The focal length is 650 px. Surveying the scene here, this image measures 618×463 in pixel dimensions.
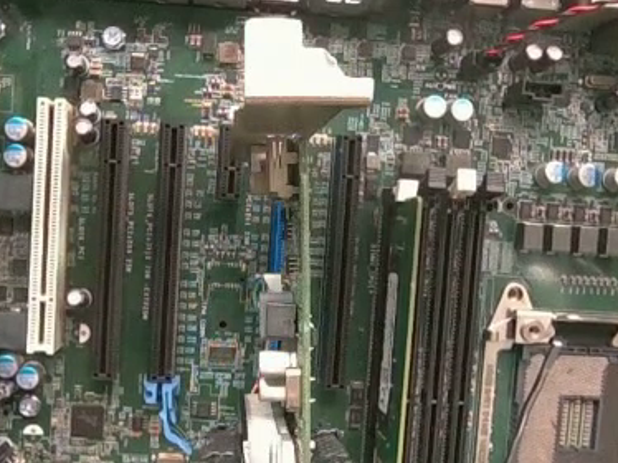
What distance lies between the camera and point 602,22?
238 millimetres

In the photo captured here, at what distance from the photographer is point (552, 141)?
25.1 centimetres

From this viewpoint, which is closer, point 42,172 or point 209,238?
point 42,172

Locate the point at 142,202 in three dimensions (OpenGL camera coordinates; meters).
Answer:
(-0.059, 0.010, -0.227)

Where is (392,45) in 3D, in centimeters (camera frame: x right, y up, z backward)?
(2.9, 6.6, -24.1)

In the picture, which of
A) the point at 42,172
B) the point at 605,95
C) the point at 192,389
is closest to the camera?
the point at 42,172

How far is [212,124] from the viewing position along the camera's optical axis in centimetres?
23.1

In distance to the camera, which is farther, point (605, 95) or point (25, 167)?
point (605, 95)

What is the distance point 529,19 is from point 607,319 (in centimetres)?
11.0

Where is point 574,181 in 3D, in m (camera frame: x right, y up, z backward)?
(0.095, 0.018, -0.248)

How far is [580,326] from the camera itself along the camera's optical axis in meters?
0.25

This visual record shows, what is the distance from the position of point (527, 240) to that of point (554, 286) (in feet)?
0.07

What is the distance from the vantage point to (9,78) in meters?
0.22

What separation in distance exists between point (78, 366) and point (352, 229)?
110mm

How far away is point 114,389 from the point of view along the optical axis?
226 mm

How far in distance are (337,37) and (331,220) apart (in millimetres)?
65

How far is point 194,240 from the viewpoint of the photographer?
0.23 m

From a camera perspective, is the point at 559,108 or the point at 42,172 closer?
the point at 42,172

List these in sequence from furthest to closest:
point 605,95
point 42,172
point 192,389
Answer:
point 605,95 → point 192,389 → point 42,172

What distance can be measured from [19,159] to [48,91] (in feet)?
0.09

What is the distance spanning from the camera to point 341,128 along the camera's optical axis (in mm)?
238

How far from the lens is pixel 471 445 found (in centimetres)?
24.6
